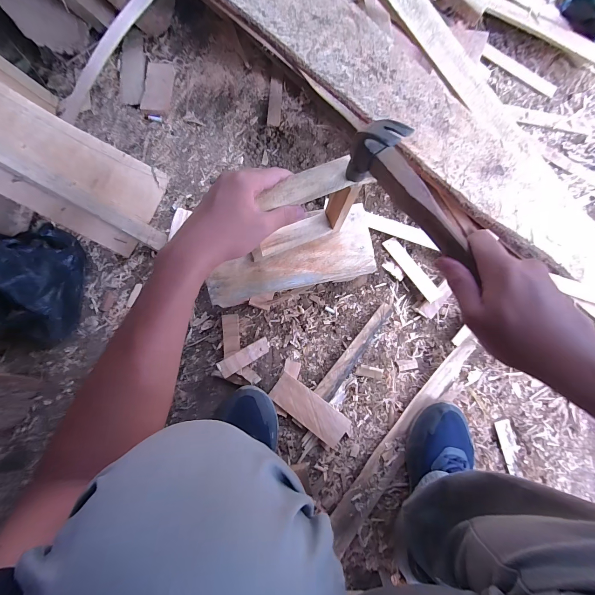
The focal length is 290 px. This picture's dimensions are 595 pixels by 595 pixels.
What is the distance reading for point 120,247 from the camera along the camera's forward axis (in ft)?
1.807

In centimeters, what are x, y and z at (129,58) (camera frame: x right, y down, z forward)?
(-35.2, -50.2, 61.5)

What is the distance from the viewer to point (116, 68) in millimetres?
619

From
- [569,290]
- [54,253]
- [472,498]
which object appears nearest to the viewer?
[472,498]

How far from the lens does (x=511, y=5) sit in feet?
1.880

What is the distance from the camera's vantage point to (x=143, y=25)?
60.6cm

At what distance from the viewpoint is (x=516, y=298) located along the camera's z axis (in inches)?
8.79

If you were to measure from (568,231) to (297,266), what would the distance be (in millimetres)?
525

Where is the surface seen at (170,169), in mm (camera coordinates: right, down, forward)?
(-262, -265, 606)

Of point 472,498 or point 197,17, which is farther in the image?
point 197,17

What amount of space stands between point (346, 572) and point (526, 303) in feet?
1.918

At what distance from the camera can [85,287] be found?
1.867 feet

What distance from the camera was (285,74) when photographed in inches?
23.71

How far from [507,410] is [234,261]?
57.9cm

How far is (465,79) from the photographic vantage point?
500mm

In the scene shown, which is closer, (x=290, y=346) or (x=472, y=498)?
(x=472, y=498)

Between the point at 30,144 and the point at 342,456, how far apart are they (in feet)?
2.264

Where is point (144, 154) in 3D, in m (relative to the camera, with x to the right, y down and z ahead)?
(-0.318, -0.296, 0.608)

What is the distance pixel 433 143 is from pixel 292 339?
443 millimetres

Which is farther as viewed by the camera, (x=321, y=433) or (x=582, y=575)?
(x=321, y=433)

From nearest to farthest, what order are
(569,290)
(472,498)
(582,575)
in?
(582,575) → (472,498) → (569,290)

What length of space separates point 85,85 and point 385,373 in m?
0.752

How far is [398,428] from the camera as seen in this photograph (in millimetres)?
551
